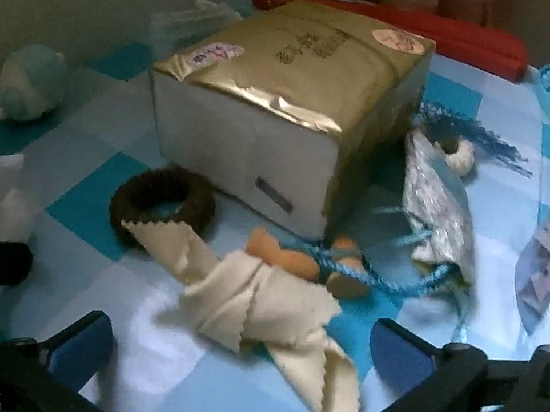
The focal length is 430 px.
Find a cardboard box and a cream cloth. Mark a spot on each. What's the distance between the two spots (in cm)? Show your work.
Cardboard box: at (283, 108), depth: about 15.2 cm
Cream cloth: at (235, 299), depth: about 14.0 cm
Gap in the image plane: about 6.9 cm
Depth gap = 15.2 - 14.0 = 1.2 cm
Total distance = sqrt(gap in the image plane^2 + depth gap^2) = sqrt(6.9^2 + 1.2^2) = 7.0 cm
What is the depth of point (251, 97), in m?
0.16
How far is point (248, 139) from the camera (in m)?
0.17
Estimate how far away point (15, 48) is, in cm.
24.0
